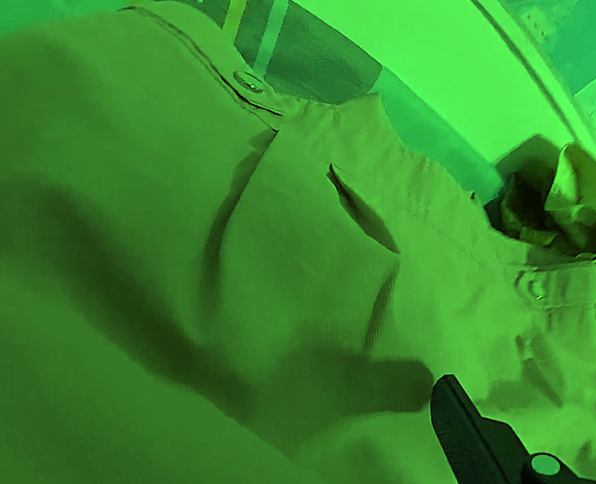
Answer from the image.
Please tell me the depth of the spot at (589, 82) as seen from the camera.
Roughly 28.8 cm.
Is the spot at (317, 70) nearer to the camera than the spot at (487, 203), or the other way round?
The spot at (317, 70).
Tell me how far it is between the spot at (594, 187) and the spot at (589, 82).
Roughly 10.1 cm.
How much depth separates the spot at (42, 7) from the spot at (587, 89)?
Roughly 10.8 cm.
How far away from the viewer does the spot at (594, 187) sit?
Roughly 31.1 cm.
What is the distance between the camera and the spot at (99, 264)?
Roughly 9.2 cm.
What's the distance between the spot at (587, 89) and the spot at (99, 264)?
Roughly 41.0 cm.
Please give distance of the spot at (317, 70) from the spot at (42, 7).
Roughly 19.9 cm.
